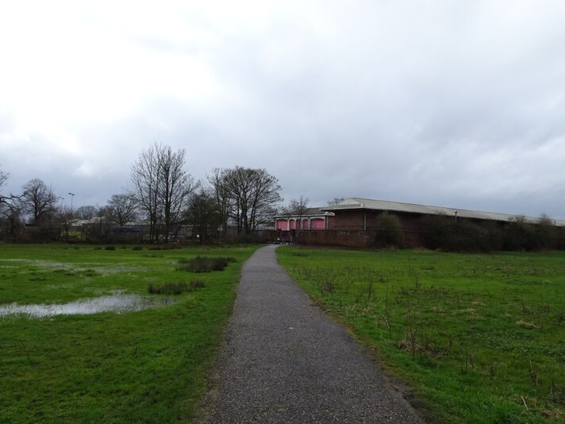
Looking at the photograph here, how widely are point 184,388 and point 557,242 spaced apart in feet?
276

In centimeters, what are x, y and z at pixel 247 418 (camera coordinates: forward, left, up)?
(417, 37, -218)

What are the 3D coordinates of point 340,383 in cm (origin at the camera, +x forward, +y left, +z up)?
(521, -76, -226)

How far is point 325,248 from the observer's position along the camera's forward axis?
54.7 m

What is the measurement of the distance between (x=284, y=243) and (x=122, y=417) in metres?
68.5

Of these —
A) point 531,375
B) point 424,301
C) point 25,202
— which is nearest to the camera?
point 531,375

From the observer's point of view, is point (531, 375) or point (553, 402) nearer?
point (553, 402)

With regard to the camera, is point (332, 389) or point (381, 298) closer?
point (332, 389)

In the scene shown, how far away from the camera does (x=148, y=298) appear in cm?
1268

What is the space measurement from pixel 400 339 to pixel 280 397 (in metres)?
3.82

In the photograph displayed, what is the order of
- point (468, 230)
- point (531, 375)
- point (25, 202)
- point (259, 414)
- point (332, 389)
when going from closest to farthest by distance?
point (259, 414) < point (332, 389) < point (531, 375) < point (468, 230) < point (25, 202)

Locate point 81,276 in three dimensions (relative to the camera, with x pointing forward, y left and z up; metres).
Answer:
(17.81, 9.18, -2.95)

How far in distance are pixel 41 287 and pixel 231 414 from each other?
504 inches

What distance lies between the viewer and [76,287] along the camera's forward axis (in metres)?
14.4

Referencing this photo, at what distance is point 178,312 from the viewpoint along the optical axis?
10.3 metres

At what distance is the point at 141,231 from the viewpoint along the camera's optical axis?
6557cm

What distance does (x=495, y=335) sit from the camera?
864 cm

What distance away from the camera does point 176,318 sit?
954 cm

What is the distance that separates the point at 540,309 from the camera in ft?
37.8

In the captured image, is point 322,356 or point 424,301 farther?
point 424,301

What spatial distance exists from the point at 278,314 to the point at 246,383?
15.3ft

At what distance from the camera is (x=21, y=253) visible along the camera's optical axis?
33.5 metres

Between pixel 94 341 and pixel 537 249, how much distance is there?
76101 mm
